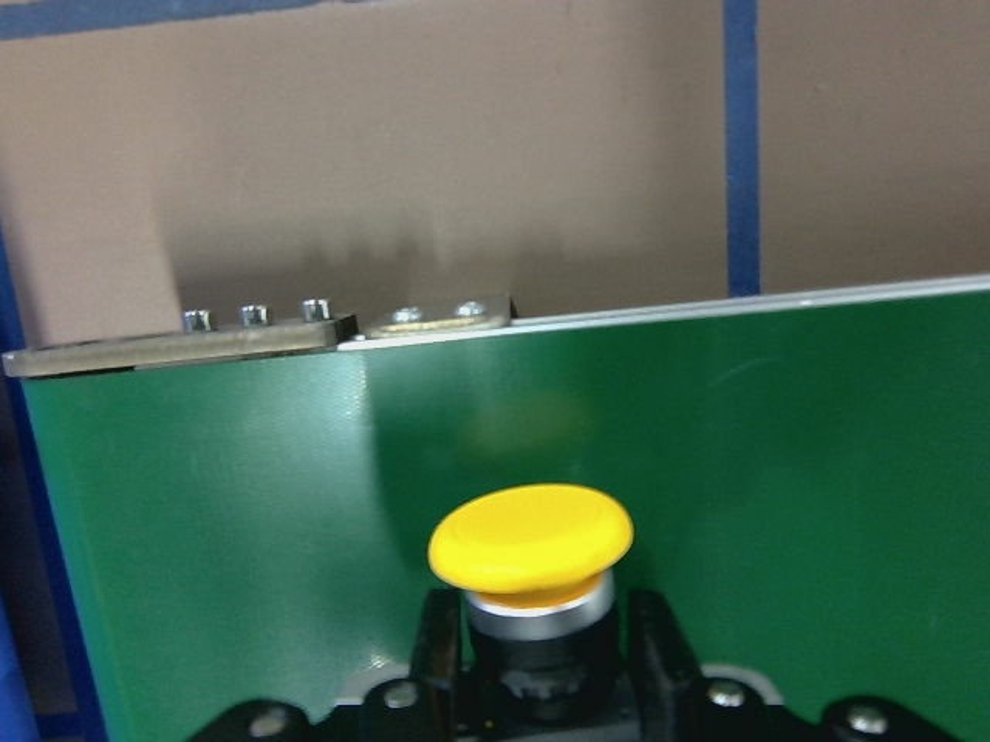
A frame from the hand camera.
quick one: wrist camera frame, up or down for the fingers to point at the green belt at column 774, row 464
Answer:
Up.
In image terms, is the green belt at column 774, row 464 left of the end effector?
Answer:
No.
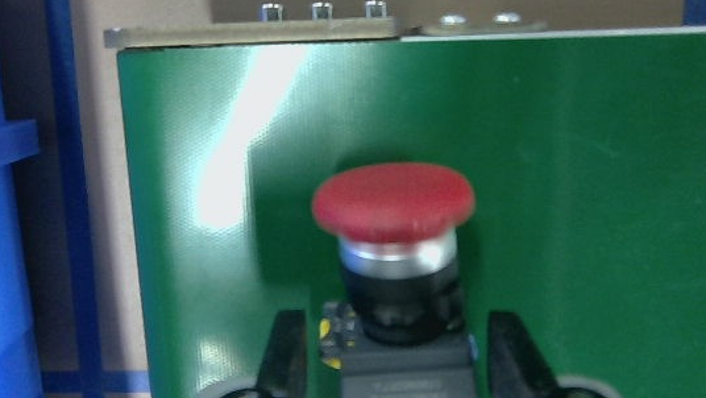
quick one: wrist camera frame, up or down for the fingers to point at the red-capped black plastic push-button
Answer:
Up.
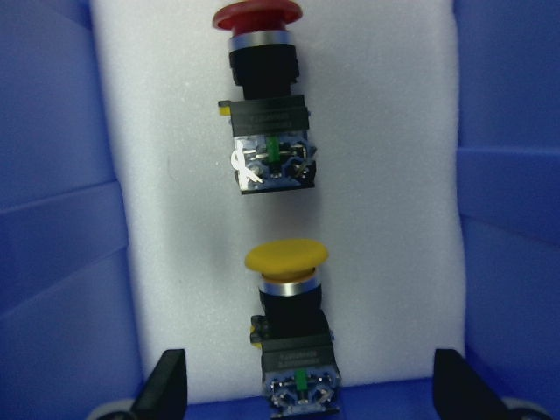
quick one: wrist camera frame, up or down for the fingers to point at the red button at column 262, row 97
Answer:
Up.
